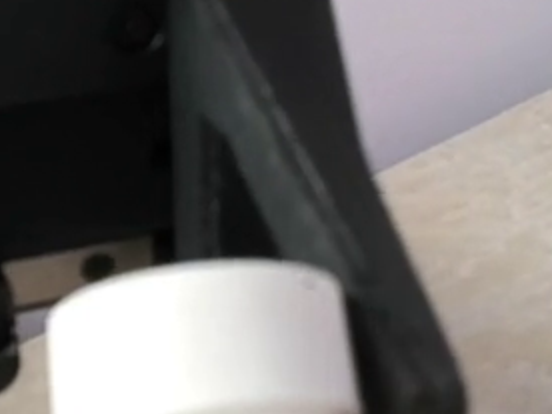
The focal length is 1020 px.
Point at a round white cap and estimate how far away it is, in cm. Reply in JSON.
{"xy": [193, 337], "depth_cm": 8.2}
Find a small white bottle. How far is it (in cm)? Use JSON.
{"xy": [203, 377], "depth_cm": 7.9}
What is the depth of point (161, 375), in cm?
8.0
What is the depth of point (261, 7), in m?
0.127
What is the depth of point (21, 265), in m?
0.158
